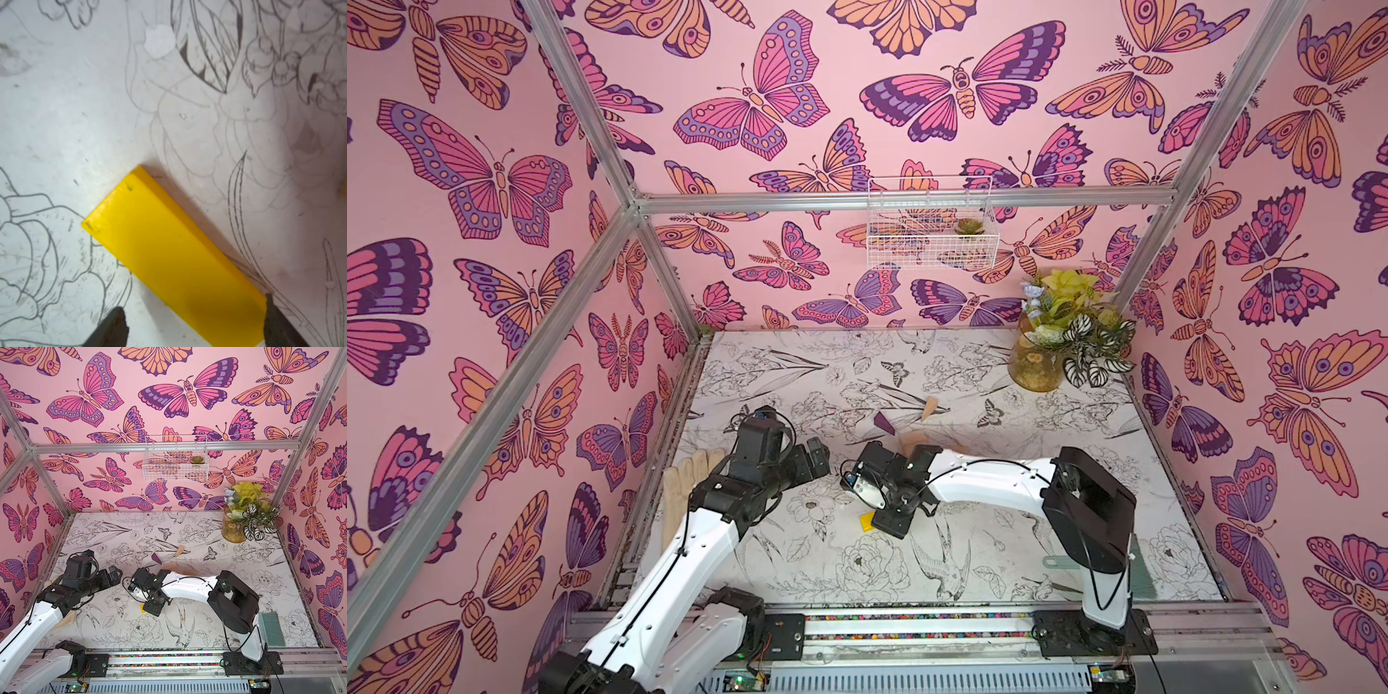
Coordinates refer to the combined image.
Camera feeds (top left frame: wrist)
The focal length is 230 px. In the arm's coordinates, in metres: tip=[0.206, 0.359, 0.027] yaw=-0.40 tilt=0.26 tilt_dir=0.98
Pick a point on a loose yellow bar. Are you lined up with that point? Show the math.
Loose yellow bar: pixel (157, 248)
Spot straight below the gripper: (196, 314)
Error right in the image ~ -0.016 m
Error up in the image ~ 0.029 m
Image right, in the arm's axes = (cos(yaw), sin(yaw)) = (cos(-0.40), sin(-0.40)) = (0.921, -0.389)
Image up, in the arm's axes = (-sin(yaw), cos(yaw)) = (0.389, 0.921)
Move = error right * image right + error up * image up = -0.016 * (0.921, -0.389) + 0.029 * (0.389, 0.921) = (-0.003, 0.033) m
Target = tip + move = (0.206, 0.359) + (-0.003, 0.033) = (0.203, 0.392) m
Distance to move = sqrt((-0.003)**2 + 0.033**2) = 0.033 m
Lined up (within 0.02 m)? 0.033 >= 0.02, so no
